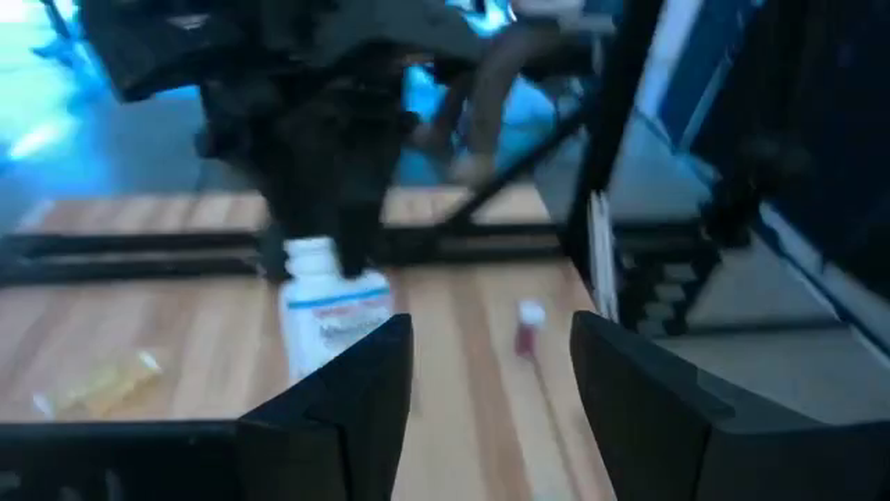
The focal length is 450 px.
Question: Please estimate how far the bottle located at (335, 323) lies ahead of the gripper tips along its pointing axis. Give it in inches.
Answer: 3.4 inches.

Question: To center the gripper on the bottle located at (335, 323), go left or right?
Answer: Left.

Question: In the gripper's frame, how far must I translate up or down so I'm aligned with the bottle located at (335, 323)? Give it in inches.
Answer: Down by 1.7 inches.

